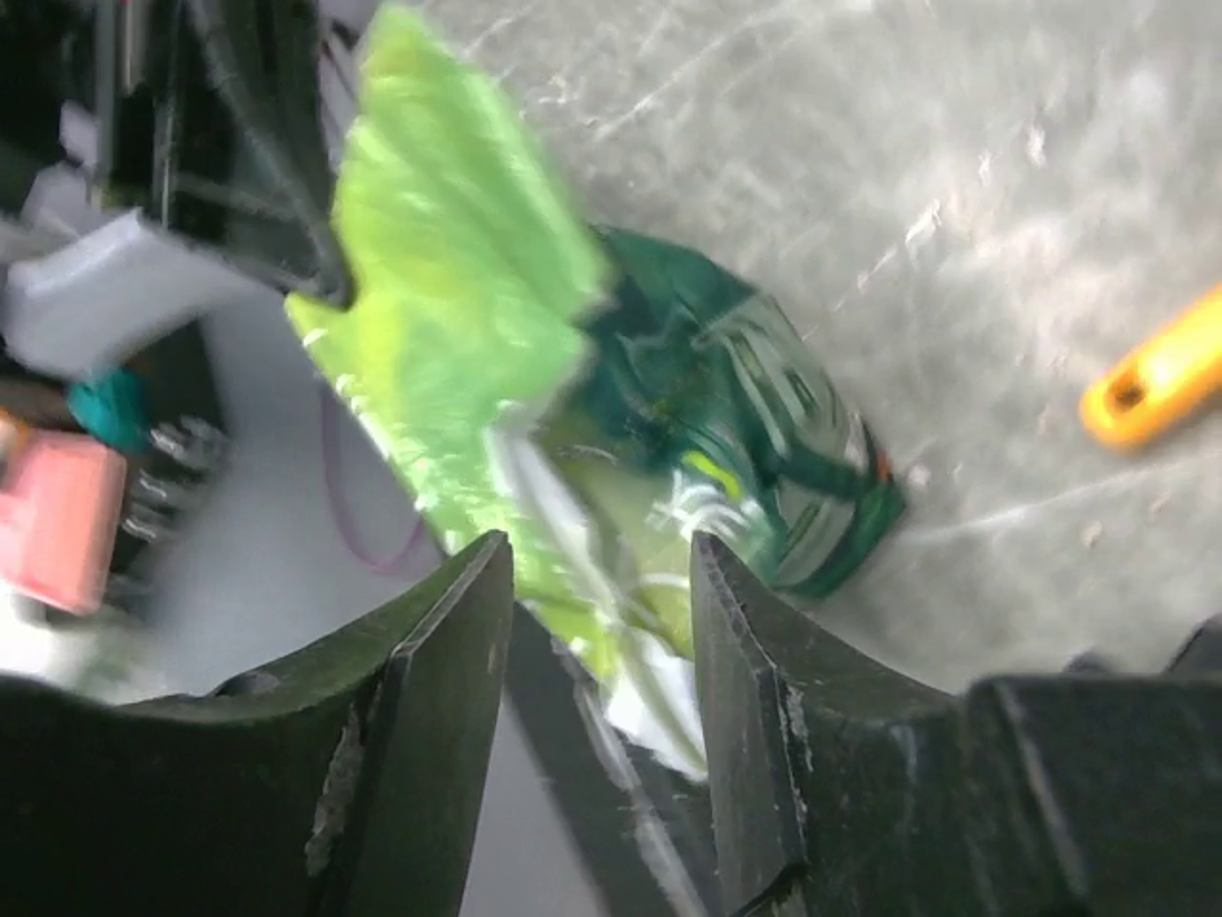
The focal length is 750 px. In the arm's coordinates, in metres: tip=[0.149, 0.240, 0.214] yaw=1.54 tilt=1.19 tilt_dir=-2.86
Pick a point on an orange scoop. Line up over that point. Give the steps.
Orange scoop: at (1165, 381)
Where the gripper would land: (917, 580)
Offset right in the picture ~ 0.092 m
Offset up in the picture ~ 0.062 m
Picture right, in the arm's axes = (cos(yaw), sin(yaw)) = (cos(1.54), sin(1.54)) = (0.031, 1.000)
Picture up, in the arm's axes = (-sin(yaw), cos(yaw)) = (-1.000, 0.031)
Move = offset right * picture right + offset up * picture up = 0.092 * (0.031, 1.000) + 0.062 * (-1.000, 0.031) = (-0.059, 0.094) m
Goal = tip + move = (0.149, 0.240) + (-0.059, 0.094) = (0.090, 0.334) m
Length of the move = sqrt((-0.059)**2 + 0.094**2) = 0.111 m
Lined up already (within 0.02 m)? 0.111 >= 0.02, so no
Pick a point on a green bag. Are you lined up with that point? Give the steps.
Green bag: at (673, 381)
Where the gripper would land: (917, 580)
Offset right in the picture ~ -0.049 m
Offset up in the picture ~ 0.068 m
Picture right, in the arm's axes = (cos(yaw), sin(yaw)) = (cos(1.54), sin(1.54)) = (0.031, 1.000)
Picture up, in the arm's axes = (-sin(yaw), cos(yaw)) = (-1.000, 0.031)
Move = offset right * picture right + offset up * picture up = -0.049 * (0.031, 1.000) + 0.068 * (-1.000, 0.031) = (-0.070, -0.047) m
Goal = tip + move = (0.149, 0.240) + (-0.070, -0.047) = (0.079, 0.193) m
Length of the move = sqrt((-0.070)**2 + (-0.047)**2) = 0.084 m
Lined up (within 0.02 m)? 0.084 >= 0.02, so no
